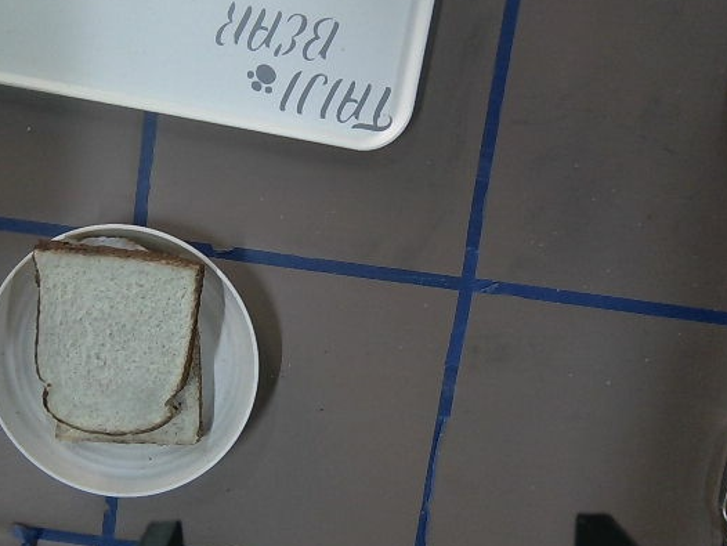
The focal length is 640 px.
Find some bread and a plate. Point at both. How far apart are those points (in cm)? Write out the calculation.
Bread: pixel (118, 310), depth ≈ 44.0 cm
Plate: pixel (101, 469), depth ≈ 48.6 cm
Offset in the image plane ≈ 12.5 cm
Depth offset = 48.6 − 44.0 = 4.6 cm
Total distance = √(offset in the image plane² + depth offset²) = √(12.5² + 4.6²) = 13.3 cm
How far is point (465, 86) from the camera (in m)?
0.455
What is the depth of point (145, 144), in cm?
46.4
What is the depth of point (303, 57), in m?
0.452
